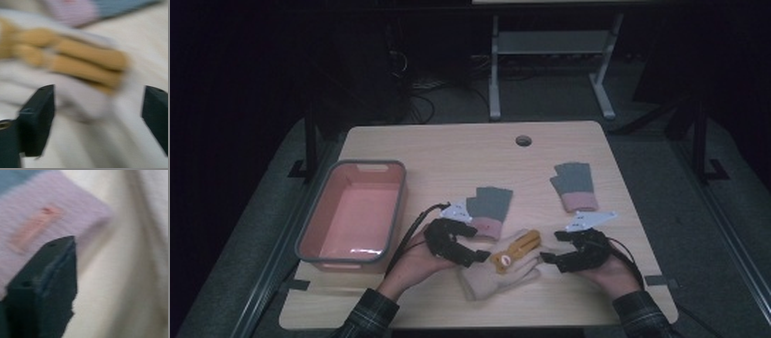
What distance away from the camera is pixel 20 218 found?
0.498 feet

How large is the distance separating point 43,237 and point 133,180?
0.268 feet

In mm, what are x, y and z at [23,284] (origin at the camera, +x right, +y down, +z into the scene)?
(-14, 7, 72)

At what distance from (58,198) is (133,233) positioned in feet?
0.164

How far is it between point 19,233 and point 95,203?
0.045m

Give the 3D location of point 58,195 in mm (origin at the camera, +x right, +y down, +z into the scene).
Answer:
(-14, -33, 160)

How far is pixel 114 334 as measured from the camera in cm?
14.7

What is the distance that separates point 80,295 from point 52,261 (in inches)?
3.02

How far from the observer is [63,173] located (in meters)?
0.191

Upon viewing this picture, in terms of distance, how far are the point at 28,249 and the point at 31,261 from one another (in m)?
0.061

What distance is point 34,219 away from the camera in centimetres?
15.1

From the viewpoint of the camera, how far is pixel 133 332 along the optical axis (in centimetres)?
14.7

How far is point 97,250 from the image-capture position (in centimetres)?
16.6

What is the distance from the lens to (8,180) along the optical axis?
0.558 ft

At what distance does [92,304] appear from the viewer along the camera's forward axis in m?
0.153

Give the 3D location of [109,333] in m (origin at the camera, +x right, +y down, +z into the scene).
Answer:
(0.014, 0.042, 0.147)

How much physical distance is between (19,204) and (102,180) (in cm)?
6.2

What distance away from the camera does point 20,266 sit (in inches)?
5.53
